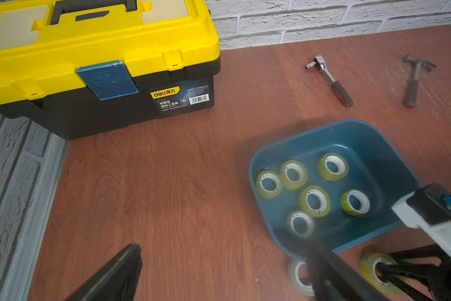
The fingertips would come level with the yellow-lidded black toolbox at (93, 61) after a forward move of 0.218 meters.
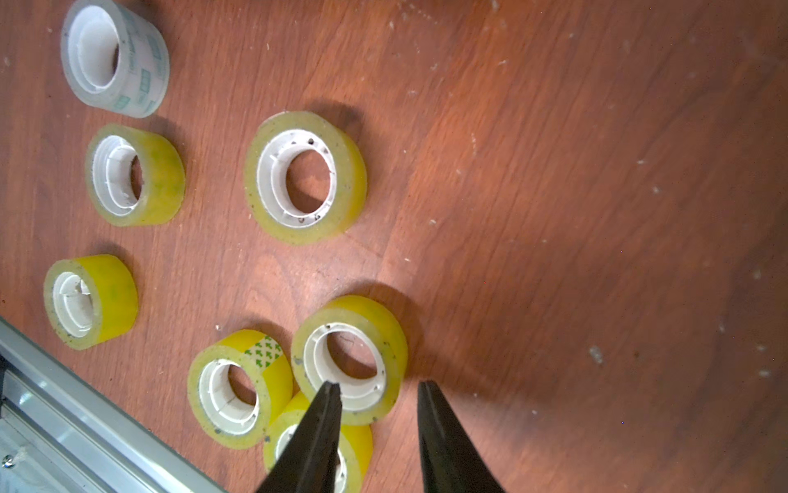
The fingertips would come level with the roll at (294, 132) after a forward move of 0.050 meters.
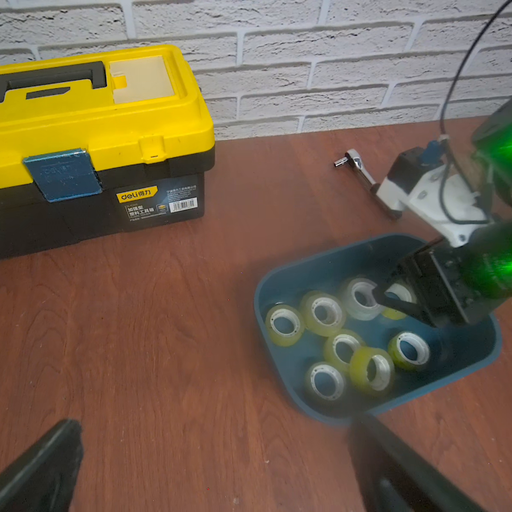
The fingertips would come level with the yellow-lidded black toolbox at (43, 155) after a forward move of 0.267 meters.
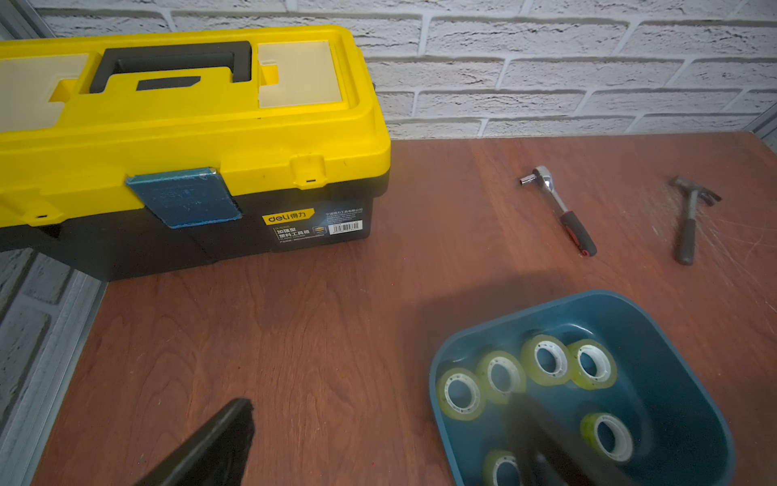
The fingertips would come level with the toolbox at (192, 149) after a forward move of 0.158 meters.
